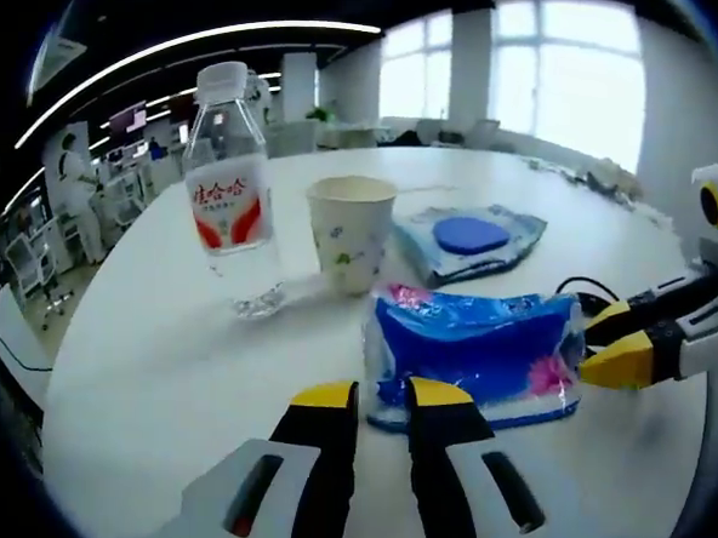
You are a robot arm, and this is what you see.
pixel (349, 66) camera distance: 14.1 feet
proximity winner pixel (511, 141) vs pixel (514, 230): Pixel (514, 230)
Euclidean pixel (370, 433)–pixel (273, 241): 0.4 feet
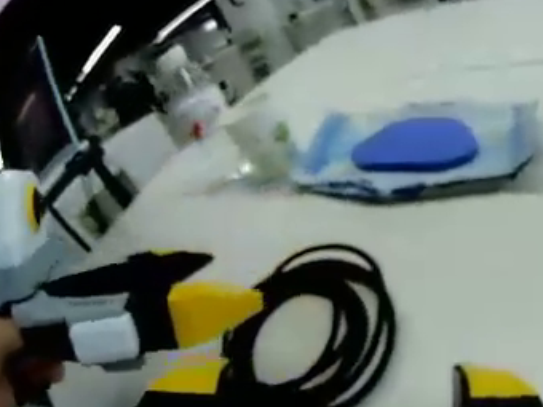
pixel (455, 102) camera distance: 0.9 feet
proximity winner pixel (447, 366) vs pixel (325, 307): Pixel (447, 366)
Euclidean pixel (328, 166)–pixel (325, 307): 0.5 feet
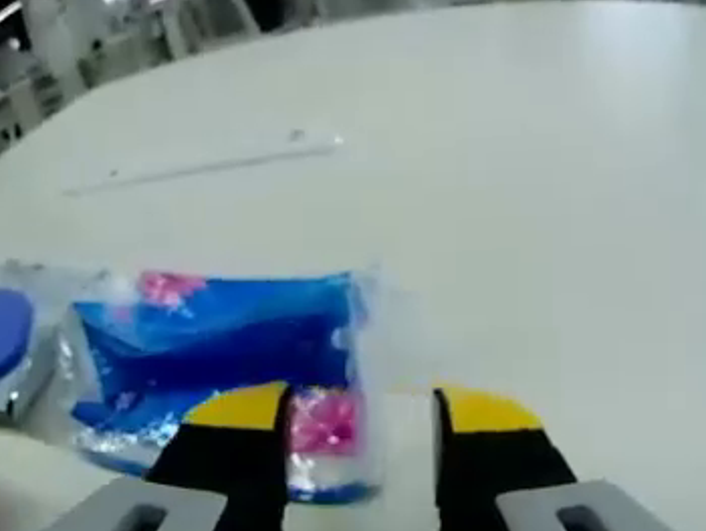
pixel (281, 101) camera distance: 1.4 feet
proximity winner pixel (366, 431) vs pixel (632, 138): Pixel (366, 431)
Euclidean pixel (632, 138)–pixel (53, 198): 1.8 feet
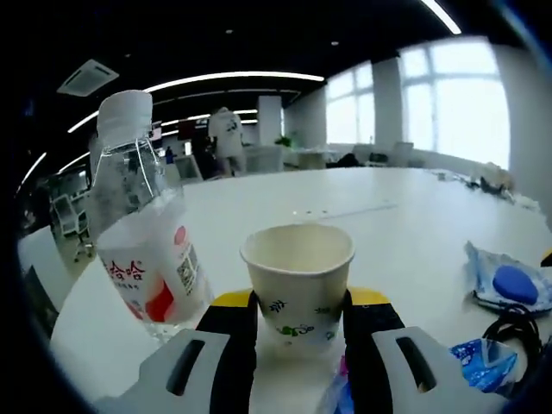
pixel (404, 310) camera distance: 0.4 feet
proximity winner pixel (365, 150) vs pixel (268, 152): Pixel (268, 152)
Euclidean pixel (268, 152)–pixel (404, 310): 7.0 feet
